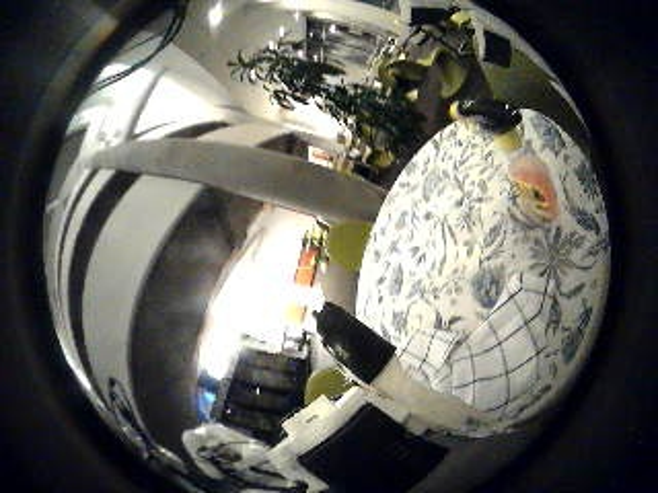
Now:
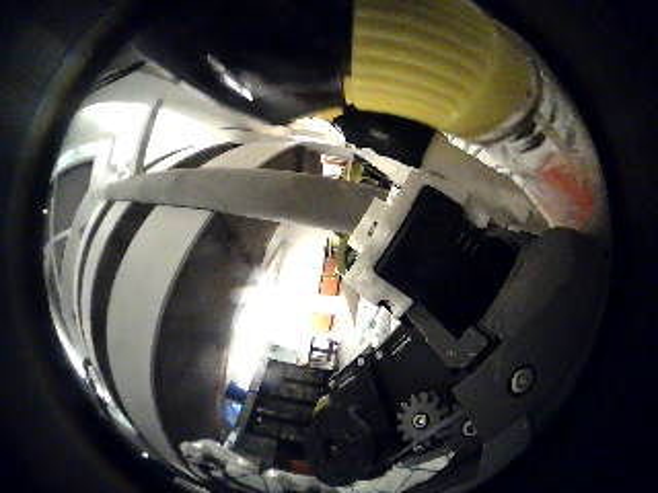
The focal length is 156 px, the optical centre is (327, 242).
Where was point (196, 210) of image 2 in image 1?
[187, 182]
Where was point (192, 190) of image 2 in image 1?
[184, 160]
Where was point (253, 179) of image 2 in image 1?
[250, 156]
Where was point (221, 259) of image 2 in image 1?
[204, 237]
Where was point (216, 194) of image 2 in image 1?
[210, 167]
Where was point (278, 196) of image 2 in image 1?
[274, 176]
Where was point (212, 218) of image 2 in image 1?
[202, 192]
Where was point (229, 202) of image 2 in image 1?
[222, 177]
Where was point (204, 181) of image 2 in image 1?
[199, 153]
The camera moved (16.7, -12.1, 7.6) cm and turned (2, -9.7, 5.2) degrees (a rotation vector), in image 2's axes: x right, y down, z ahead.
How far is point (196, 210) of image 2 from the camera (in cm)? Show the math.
In image 1: (187, 182)
Lens distortion: too large to triangulate
Estimated depth ≈ 170.8 cm
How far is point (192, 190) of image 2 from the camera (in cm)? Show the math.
In image 1: (184, 160)
Lens distortion: too large to triangulate
Estimated depth ≈ 159.9 cm
